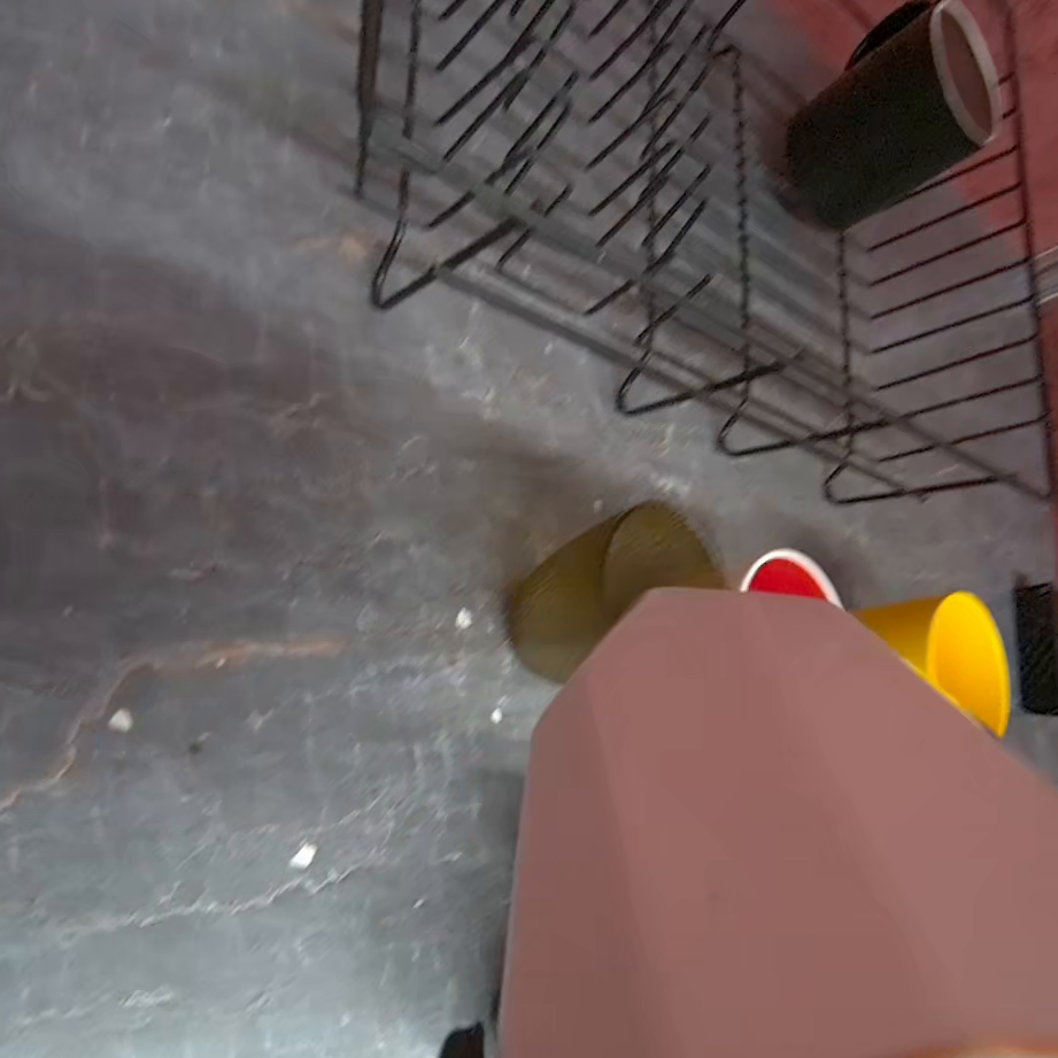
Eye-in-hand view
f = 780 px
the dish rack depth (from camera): 44.5 cm
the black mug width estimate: 8.7 cm
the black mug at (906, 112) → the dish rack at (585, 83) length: 19.2 cm
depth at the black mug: 45.7 cm
